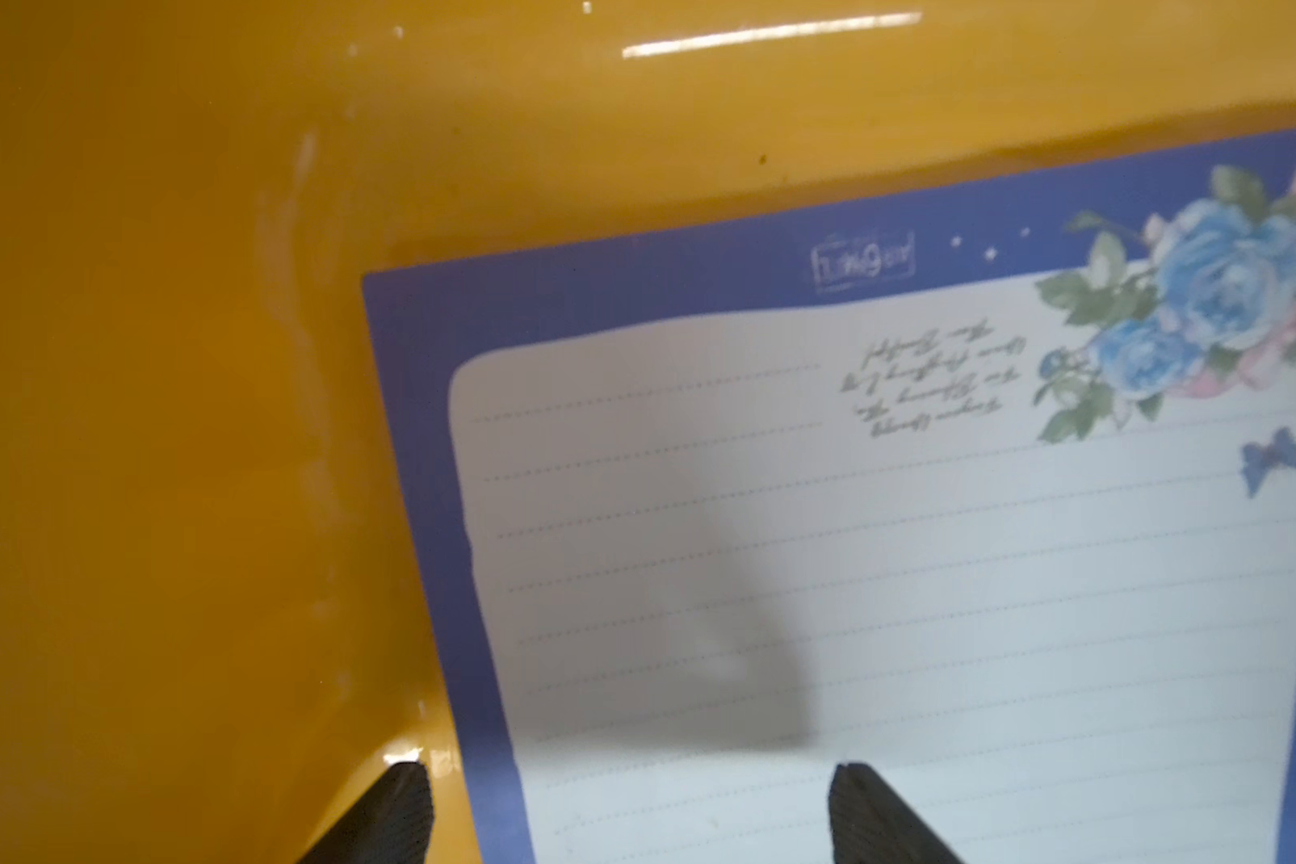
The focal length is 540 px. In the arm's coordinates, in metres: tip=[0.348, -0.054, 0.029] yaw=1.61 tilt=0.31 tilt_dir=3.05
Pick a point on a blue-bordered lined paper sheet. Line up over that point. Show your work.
Blue-bordered lined paper sheet: pixel (903, 483)
Spot straight below the gripper: (621, 746)
Gap right in the image: about 0.049 m
Gap up in the image: about 0.048 m
Image right, in the arm's axes = (cos(yaw), sin(yaw)) = (cos(1.61), sin(1.61)) = (-0.039, 0.999)
Image up, in the arm's axes = (-sin(yaw), cos(yaw)) = (-0.999, -0.039)
Move = gap right * image right + gap up * image up = 0.049 * (-0.039, 0.999) + 0.048 * (-0.999, -0.039) = (-0.050, 0.047) m
Goal = tip + move = (0.348, -0.054) + (-0.050, 0.047) = (0.298, -0.007) m
Distance to move = sqrt((-0.050)^2 + 0.047^2) = 0.069 m
Already lined up (within 0.02 m)? 0.069 >= 0.02, so no
